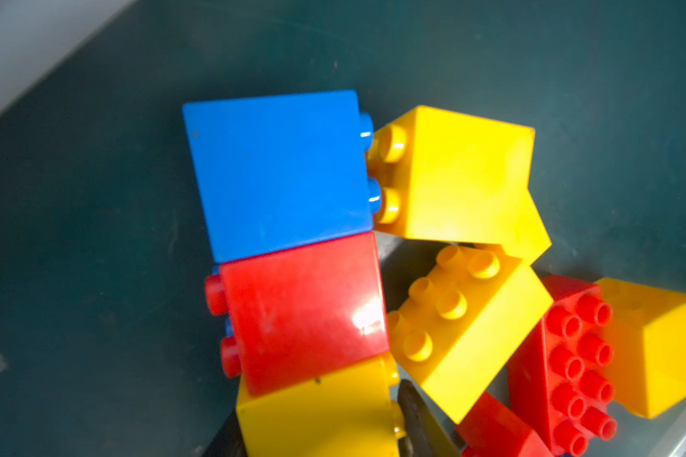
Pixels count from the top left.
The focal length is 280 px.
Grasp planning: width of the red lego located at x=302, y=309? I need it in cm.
Around 3.8 cm, I'd say.

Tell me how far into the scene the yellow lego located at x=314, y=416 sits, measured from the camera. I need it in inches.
Approximately 2.8 in.

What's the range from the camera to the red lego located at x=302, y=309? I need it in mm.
That's 68 mm.

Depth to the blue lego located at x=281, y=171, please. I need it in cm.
Somewhere near 6.4 cm.

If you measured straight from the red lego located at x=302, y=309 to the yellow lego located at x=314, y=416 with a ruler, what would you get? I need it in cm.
Roughly 2.7 cm.

